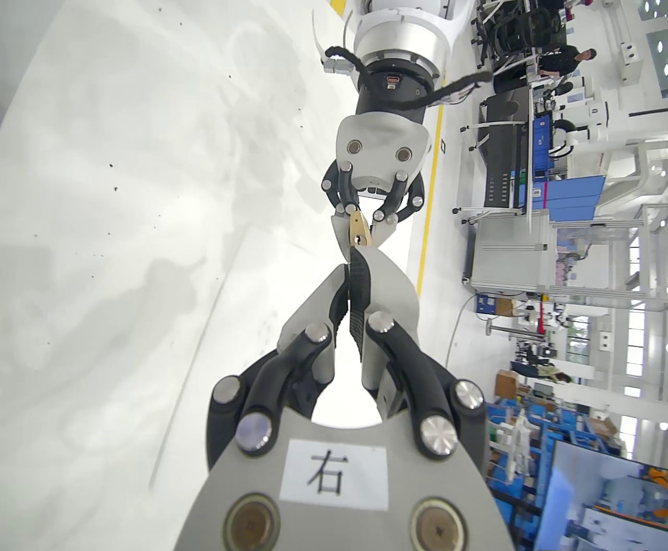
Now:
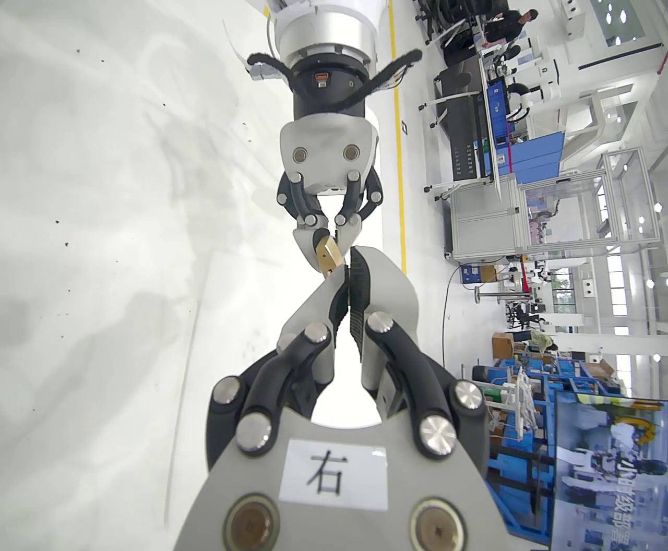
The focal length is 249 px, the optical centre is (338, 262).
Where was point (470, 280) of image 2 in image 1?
[484, 311]
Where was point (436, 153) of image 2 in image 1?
[470, 176]
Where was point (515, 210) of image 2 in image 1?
[544, 246]
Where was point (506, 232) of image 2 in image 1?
[530, 268]
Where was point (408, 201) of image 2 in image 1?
[435, 219]
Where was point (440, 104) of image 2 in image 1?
[483, 129]
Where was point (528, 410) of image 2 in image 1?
[523, 455]
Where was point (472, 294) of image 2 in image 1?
[484, 325]
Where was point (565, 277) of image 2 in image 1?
[583, 326]
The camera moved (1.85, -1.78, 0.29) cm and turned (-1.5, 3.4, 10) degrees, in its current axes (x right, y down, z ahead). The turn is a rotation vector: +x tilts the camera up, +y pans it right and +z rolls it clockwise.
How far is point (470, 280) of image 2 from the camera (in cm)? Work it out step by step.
Same point in image 1: (484, 311)
Lens distortion: small
With the camera's turn undone = (484, 311) rotated by (1.5, -3.4, -10) degrees = (470, 279)
Parallax in y = 279 - 280 = -1 px, too small to triangulate
Estimated depth ≈ 363.6 cm
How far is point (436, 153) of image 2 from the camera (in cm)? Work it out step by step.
Same point in image 1: (470, 176)
Lens distortion: small
With the camera's turn undone = (470, 176) rotated by (1.5, -3.4, -10) degrees = (436, 151)
Parallax in y = 151 - 153 = -2 px, too small to triangulate
Estimated depth ≈ 323.6 cm
